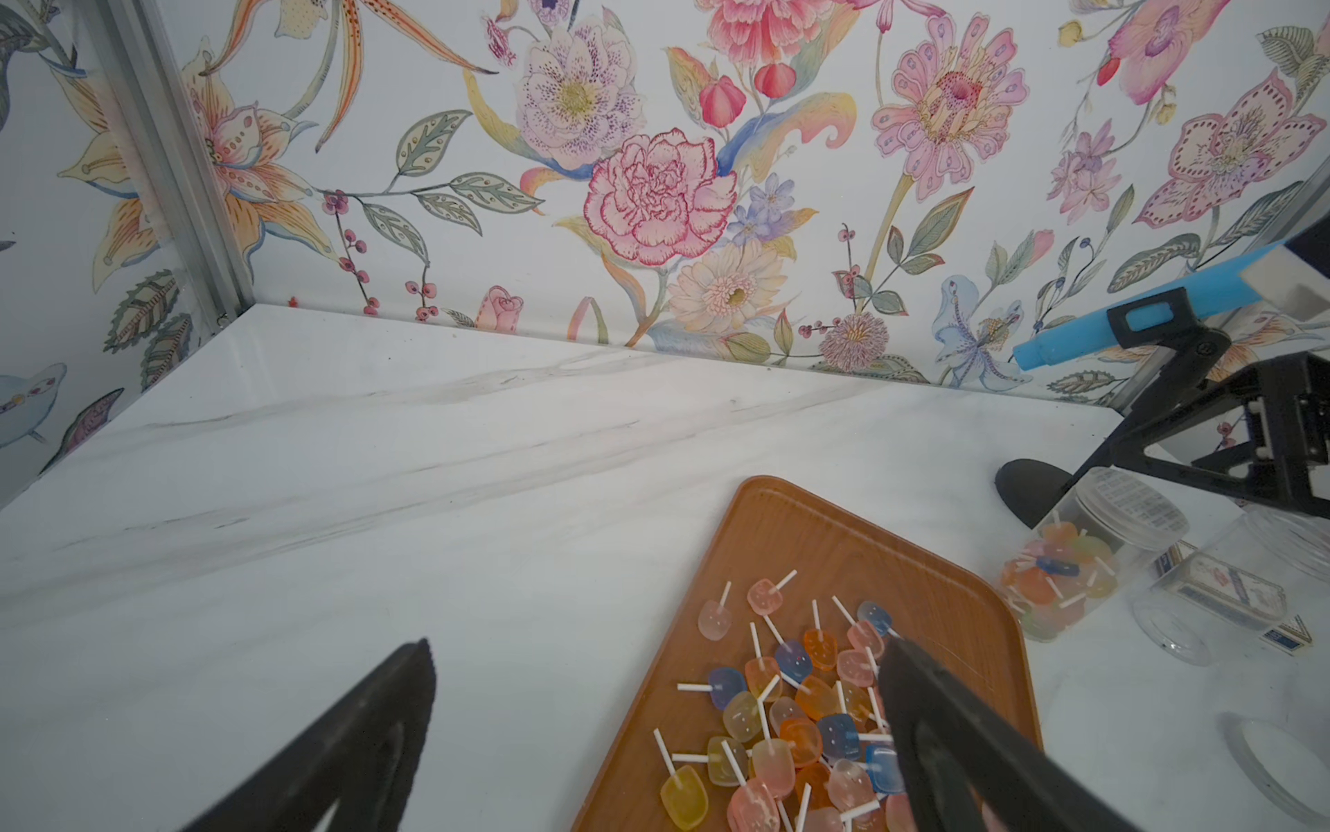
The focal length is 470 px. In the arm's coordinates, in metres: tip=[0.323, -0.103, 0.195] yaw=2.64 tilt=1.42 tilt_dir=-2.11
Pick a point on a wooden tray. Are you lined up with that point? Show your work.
Wooden tray: at (783, 530)
Where the gripper would land if lowered vertically: below the image
Offset right in the image ≈ 0.139 m
Offset up in the image ≈ 0.204 m
Image right, in the arm's axes = (cos(yaw), sin(yaw)) = (cos(2.64), sin(2.64)) = (-0.877, 0.481)
Image up, in the arm's axes = (-sin(yaw), cos(yaw)) = (-0.481, -0.877)
Move = offset right × image right + offset up × image up = 0.139 × (-0.877, 0.481) + 0.204 × (-0.481, -0.877) = (-0.220, -0.112) m
Goal = tip + move = (0.323, -0.103) + (-0.220, -0.112) = (0.103, -0.215) m
Distance to move = √((-0.220)² + (-0.112)²) = 0.247 m
Lined up (within 0.02 m)? 0.247 ≥ 0.02, so no
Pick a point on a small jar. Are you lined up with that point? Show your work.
Small jar: at (1115, 524)
Where the gripper would land if lowered vertically: below the image
Offset right in the image ≈ 0.305 m
Offset up in the image ≈ 0.145 m
Image right, in the arm's axes = (cos(yaw), sin(yaw)) = (cos(2.64), sin(2.64)) = (-0.877, 0.481)
Image up, in the arm's axes = (-sin(yaw), cos(yaw)) = (-0.481, -0.877)
Move = offset right × image right + offset up × image up = 0.305 × (-0.877, 0.481) + 0.145 × (-0.481, -0.877) = (-0.337, 0.020) m
Goal = tip + move = (0.323, -0.103) + (-0.337, 0.020) = (-0.014, -0.083) m
Distance to move = √((-0.337)² + 0.020²) = 0.338 m
Lined up (within 0.02 m)? 0.338 ≥ 0.02, so no
